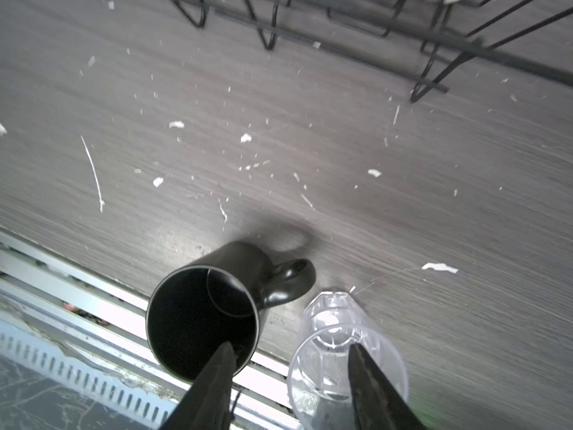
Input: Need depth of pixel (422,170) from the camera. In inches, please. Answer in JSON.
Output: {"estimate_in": 9.3}
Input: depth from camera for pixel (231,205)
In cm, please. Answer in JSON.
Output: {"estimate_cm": 25.8}
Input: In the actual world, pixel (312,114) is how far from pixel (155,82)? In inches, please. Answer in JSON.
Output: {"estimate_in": 6.7}
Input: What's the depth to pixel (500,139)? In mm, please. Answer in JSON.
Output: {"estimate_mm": 229}
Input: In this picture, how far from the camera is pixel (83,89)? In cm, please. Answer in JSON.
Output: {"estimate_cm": 26.8}
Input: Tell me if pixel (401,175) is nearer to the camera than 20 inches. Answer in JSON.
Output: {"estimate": true}
